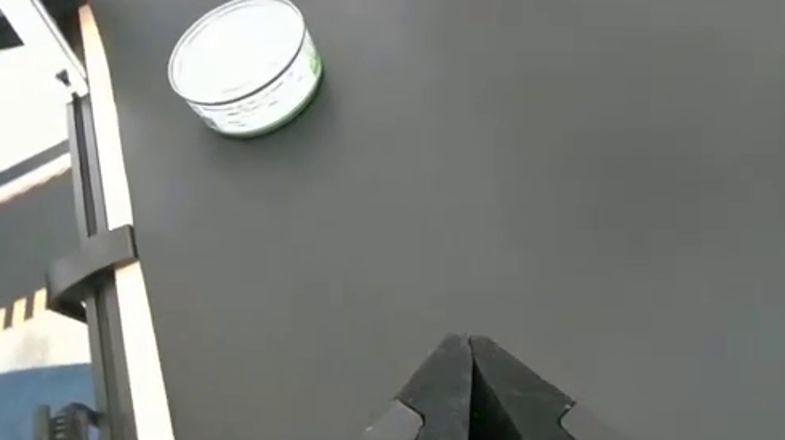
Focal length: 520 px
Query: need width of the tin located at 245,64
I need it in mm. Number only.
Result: 82
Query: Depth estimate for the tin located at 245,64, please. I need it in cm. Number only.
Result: 29.3
